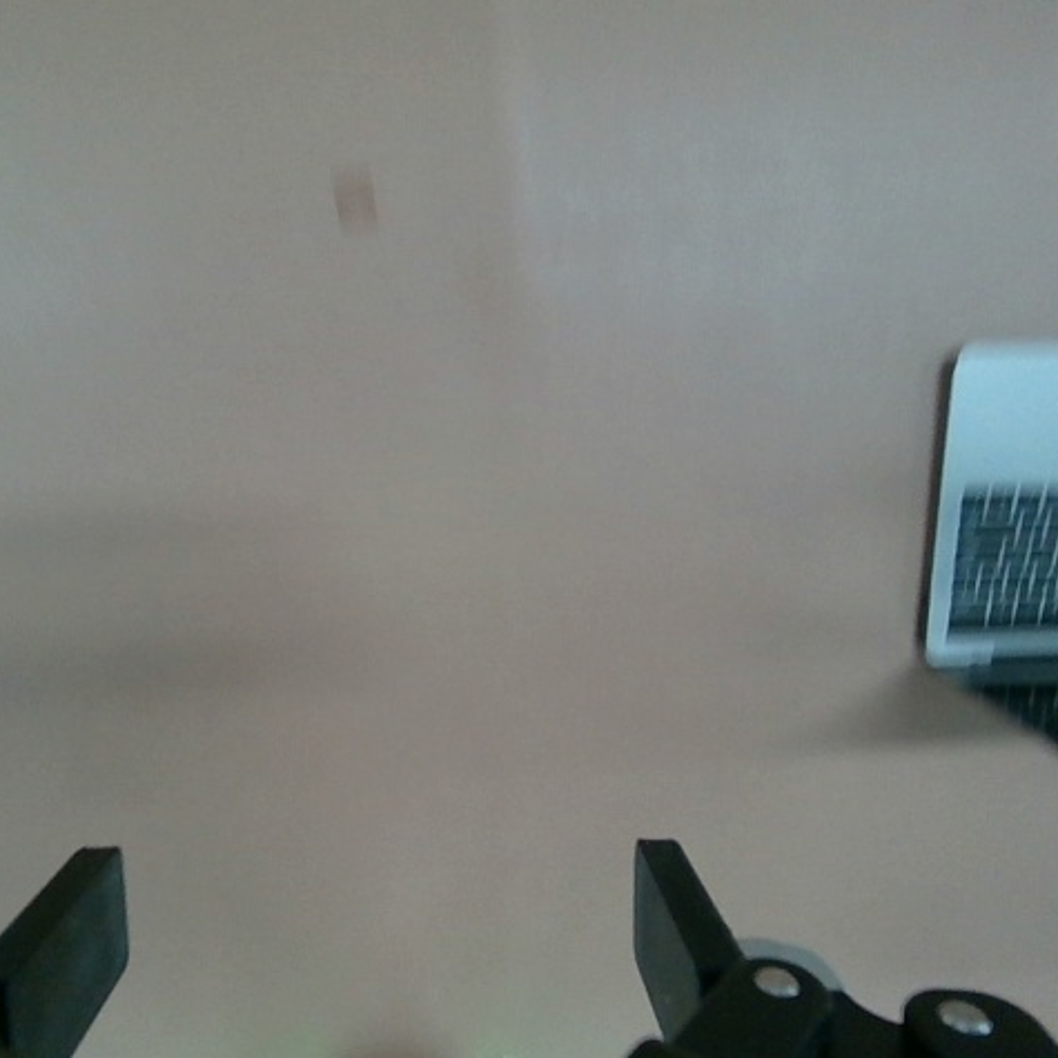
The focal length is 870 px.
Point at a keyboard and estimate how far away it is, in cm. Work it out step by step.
Location: (1047, 555)
Edge pixels: (1046, 486), (1046, 624)
Apparent size = 624 - 486 = 138 px
Real size ≈ 9.7 cm
Distance from the camera = focal length · real size / apparent size = 870 · 9.7 / 138 = 61.2 cm
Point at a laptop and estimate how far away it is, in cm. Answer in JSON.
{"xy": [1034, 618], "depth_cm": 58.9}
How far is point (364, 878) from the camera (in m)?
0.62
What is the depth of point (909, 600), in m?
0.59
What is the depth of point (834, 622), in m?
0.59
